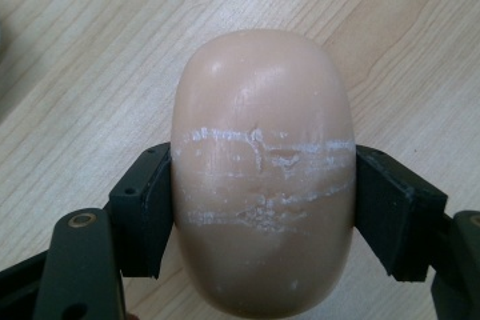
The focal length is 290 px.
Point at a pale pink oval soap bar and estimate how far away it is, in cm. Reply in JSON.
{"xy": [264, 147], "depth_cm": 7.3}
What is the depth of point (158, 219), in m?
0.076
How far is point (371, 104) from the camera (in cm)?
12.0
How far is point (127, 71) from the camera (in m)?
0.114
